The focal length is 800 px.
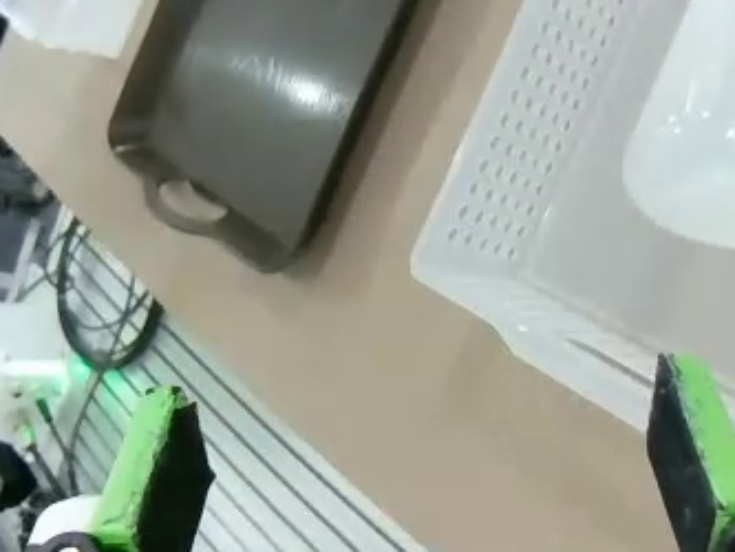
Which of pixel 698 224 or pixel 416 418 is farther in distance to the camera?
pixel 416 418

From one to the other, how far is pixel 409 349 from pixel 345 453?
0.080 metres

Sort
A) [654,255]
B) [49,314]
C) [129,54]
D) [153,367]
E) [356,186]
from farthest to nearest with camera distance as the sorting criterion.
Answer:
[49,314]
[153,367]
[129,54]
[356,186]
[654,255]

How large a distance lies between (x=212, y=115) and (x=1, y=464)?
2.163ft

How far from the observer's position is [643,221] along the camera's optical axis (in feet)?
1.229

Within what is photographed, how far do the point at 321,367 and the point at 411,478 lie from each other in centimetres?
9.8

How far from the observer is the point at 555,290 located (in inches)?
15.84

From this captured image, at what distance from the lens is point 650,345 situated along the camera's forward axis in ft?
1.197

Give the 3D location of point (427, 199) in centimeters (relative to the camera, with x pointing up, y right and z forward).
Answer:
(4.5, 3.5, 47.0)

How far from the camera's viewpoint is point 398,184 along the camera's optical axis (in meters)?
0.485

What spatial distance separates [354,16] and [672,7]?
0.745 feet

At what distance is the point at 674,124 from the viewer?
29.8 cm

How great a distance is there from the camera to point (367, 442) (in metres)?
0.477

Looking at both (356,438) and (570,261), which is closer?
(570,261)

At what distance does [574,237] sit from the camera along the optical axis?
0.398 m

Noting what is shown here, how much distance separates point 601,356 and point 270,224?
283 millimetres

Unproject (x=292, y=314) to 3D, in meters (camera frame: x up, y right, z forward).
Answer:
(-0.026, -0.050, 0.534)

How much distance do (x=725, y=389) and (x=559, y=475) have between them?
9.8cm

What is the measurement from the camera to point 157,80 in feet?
2.192

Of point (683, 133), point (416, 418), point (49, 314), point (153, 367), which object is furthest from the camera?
point (49, 314)

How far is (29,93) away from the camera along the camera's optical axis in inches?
34.72

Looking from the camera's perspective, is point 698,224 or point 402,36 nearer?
point 698,224

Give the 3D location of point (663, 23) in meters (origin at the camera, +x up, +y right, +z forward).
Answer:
(0.129, 0.152, 0.377)
